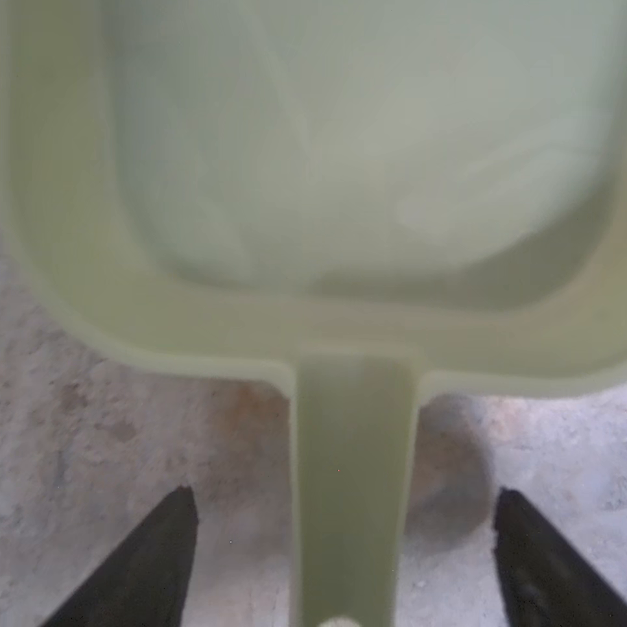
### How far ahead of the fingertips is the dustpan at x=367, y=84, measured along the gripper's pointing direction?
33mm

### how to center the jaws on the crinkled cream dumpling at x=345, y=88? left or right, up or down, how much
I don't see any crinkled cream dumpling in this image.

